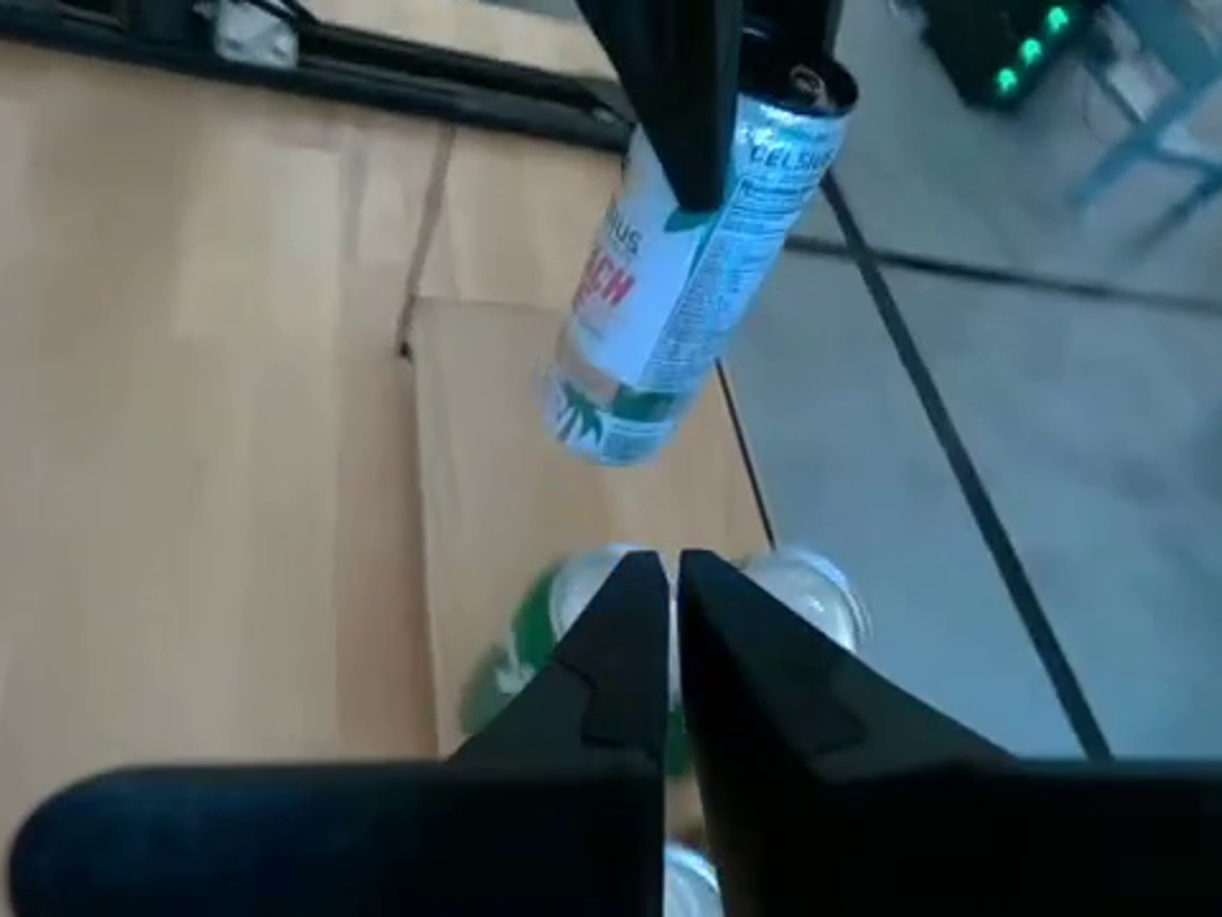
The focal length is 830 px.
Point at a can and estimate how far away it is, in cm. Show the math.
Location: (678, 263)
Endpoints: (612, 201), (757, 285)
Span in pixels = sqrt((757 - 612)^2 + (285 - 201)^2) = 168 px
True span ≈ 5.2 cm
Depth = focal length * true span / span in pixels = 830 * 5.2 / 168 = 25.7 cm
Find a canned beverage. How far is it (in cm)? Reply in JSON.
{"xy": [803, 582], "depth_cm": 31.2}
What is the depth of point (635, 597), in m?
0.091
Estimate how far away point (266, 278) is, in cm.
52.4
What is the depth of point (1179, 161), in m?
3.264
